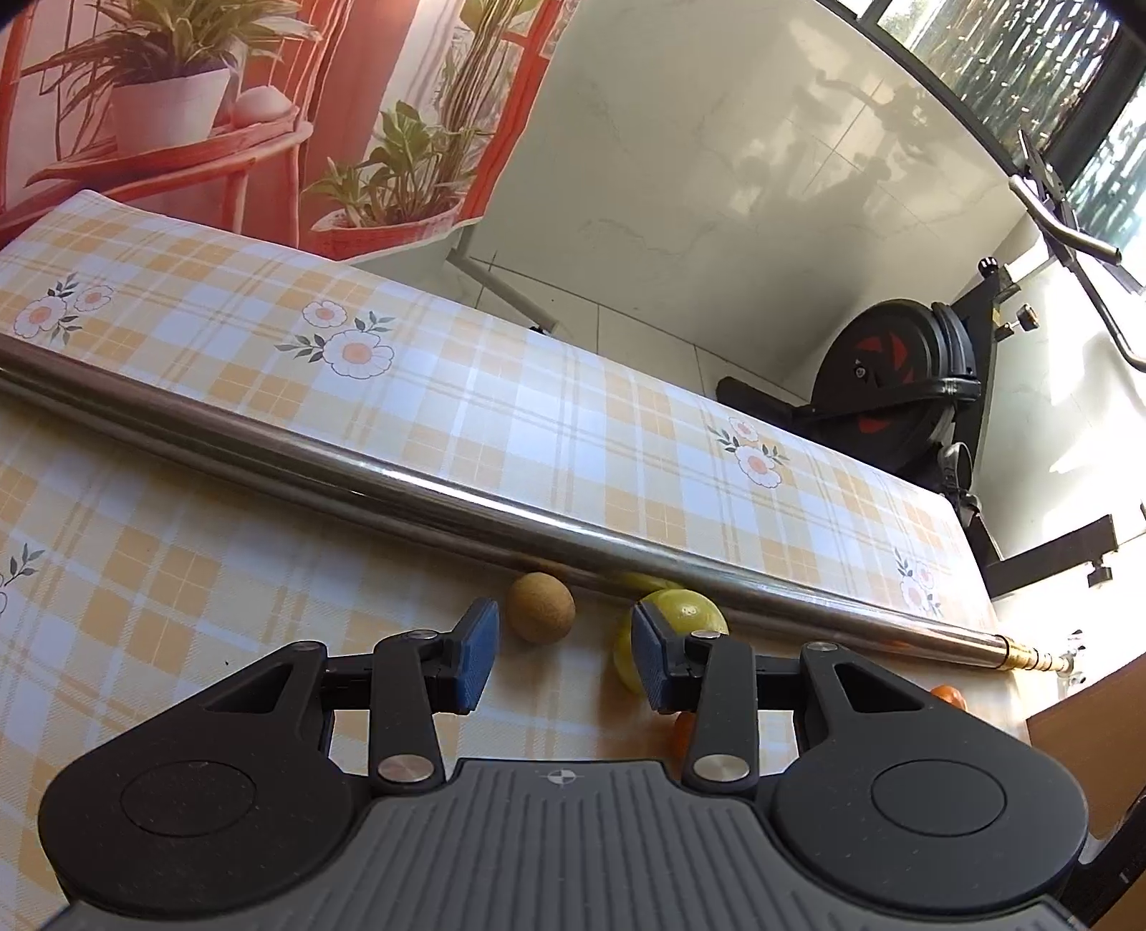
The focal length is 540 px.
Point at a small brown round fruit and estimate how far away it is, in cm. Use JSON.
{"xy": [538, 606], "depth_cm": 20.2}
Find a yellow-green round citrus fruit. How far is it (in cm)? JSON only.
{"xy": [686, 609], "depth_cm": 19.8}
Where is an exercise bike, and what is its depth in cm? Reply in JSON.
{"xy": [901, 392], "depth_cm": 97.2}
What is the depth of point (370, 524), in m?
0.20
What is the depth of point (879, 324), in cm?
110.6
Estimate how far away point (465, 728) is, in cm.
18.1
